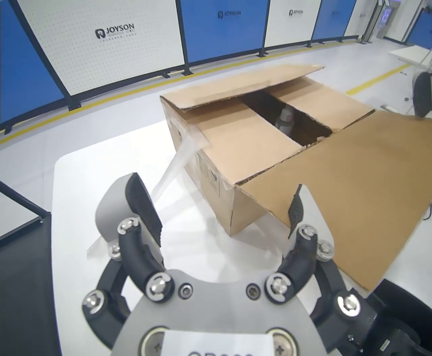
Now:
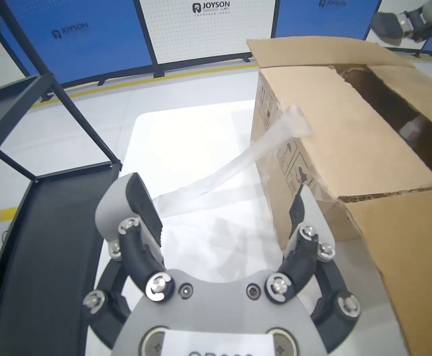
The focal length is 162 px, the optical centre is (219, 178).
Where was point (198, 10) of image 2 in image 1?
[102, 36]
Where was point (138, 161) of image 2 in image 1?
[72, 207]
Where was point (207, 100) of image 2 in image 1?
[137, 122]
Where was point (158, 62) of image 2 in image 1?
[71, 93]
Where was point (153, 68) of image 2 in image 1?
[65, 101]
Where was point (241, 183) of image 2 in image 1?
[182, 194]
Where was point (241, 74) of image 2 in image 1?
[164, 90]
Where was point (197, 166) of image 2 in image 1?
hidden
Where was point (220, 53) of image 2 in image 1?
[138, 73]
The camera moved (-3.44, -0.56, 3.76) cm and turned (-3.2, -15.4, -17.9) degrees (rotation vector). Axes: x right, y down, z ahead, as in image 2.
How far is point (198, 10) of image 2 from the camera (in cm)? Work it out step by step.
Match in image 1: (102, 36)
Lens distortion: too large to triangulate
Depth ≈ 163.1 cm
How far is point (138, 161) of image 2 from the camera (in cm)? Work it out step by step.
Match in image 1: (72, 207)
Lens distortion: too large to triangulate
Depth ≈ 36.3 cm
